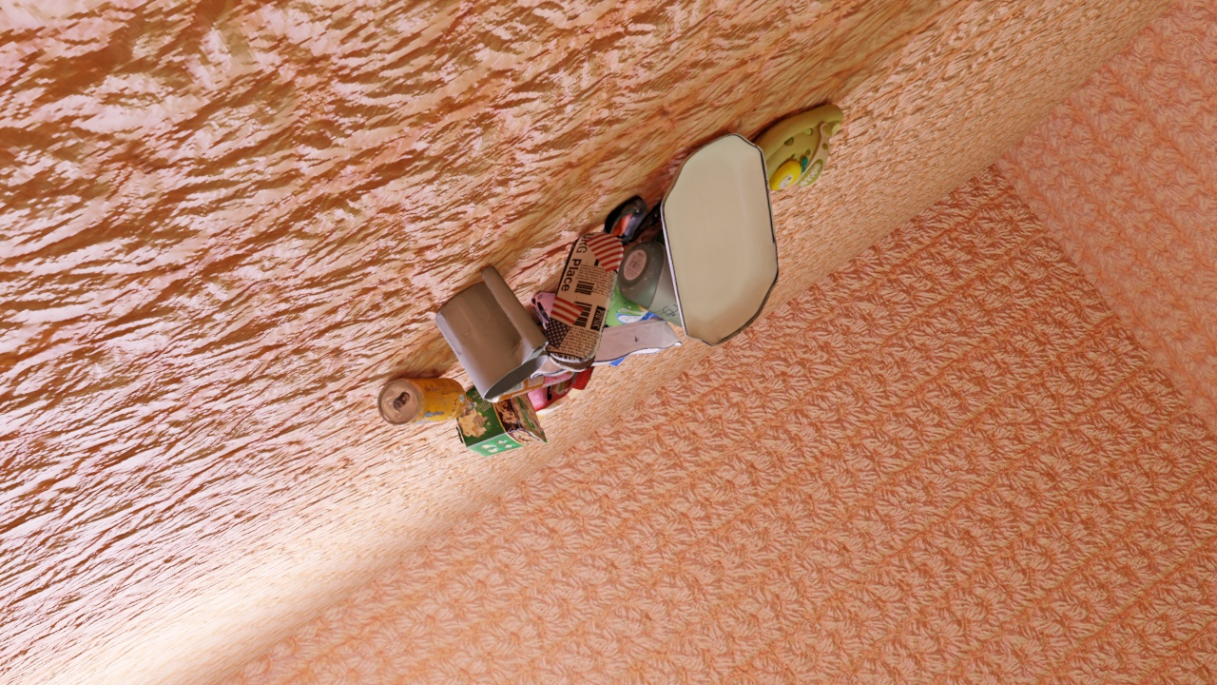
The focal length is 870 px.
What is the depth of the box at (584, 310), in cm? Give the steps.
Endpoints: (602, 232), (564, 367)
True size ≈ 15.5 cm
Size in the image = √((602 - 564)² + (367 - 232)²) = 140 px
Depth = focal length · true size / size in the image = 870 · 15.5 / 140 = 96.3 cm
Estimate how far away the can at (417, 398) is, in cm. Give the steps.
Endpoints: (377, 406), (467, 399)
True size ≈ 11.4 cm
Size in the image = √((467 - 377)² + (406 - 399)²) = 90 px
Depth = focal length · true size / size in the image = 870 · 11.4 / 90 = 110.2 cm
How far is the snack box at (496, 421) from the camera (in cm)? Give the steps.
Endpoints: (458, 433), (544, 433)
True size ≈ 13.5 cm
Size in the image = 544 - 458 = 86 px
Depth = focal length · true size / size in the image = 870 · 13.5 / 86 = 136.6 cm
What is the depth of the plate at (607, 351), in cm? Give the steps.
Endpoints: (537, 371), (675, 333)
True size ≈ 19.3 cm
Size in the image = √((675 - 537)² + (371 - 333)²) = 143 px
Depth = focal length · true size / size in the image = 870 · 19.3 / 143 = 117.4 cm
